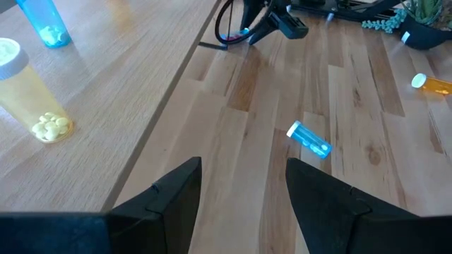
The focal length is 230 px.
Which sideways error, left or right from the camera's view, does the gripper have when the white cap at <13, 55> is the reference?
A: left B: right
=> B: right
To approach the pale yellow bottle at <27, 99> from its side facing toward the gripper, should you come in from the right or left, in the camera's view?
A: left B: right
=> B: right
If the camera pans left, will the light blue bottle at <46, 21> drift toward the middle of the frame?
A: no B: yes
=> B: yes
